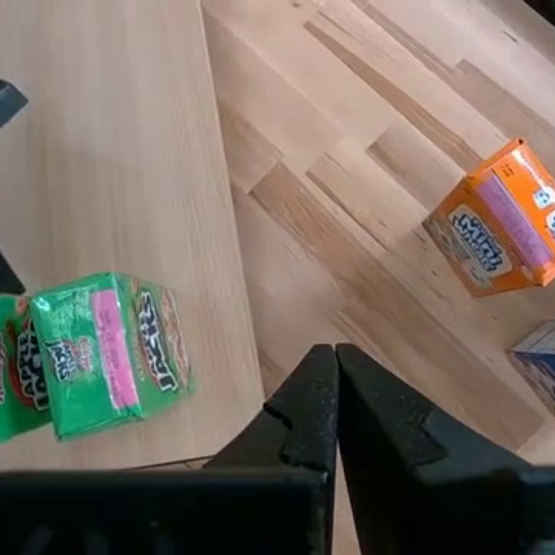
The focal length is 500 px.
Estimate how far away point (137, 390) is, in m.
0.230
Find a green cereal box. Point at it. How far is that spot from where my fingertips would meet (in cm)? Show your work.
Where the fingertips would meet: at (341, 363), depth ≈ 10.9 cm
Green cereal box: at (116, 363), depth ≈ 22.9 cm
Forward = object depth - fingertip depth = 22.9 - 10.9 = 12.0 cm
Right of the fingertips ≈ -9.1 cm
Down from the fingertips ≈ 2.0 cm
Distance = √(forward² + right² + down²) = √(12.0² + (-9.1)² + 2.0²) = 15.2 cm
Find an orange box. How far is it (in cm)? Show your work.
Position in the image: (506, 225)
Edges: (467, 175), (548, 282)
Size in the image = √((548 - 467)² + (282 - 175)²) = 134 px
Physical size ≈ 7.3 cm
Depth = focal length × physical size / size in the image = 500 × 7.3 / 134 = 27.2 cm
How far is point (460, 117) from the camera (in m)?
0.405
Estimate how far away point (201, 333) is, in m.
0.351
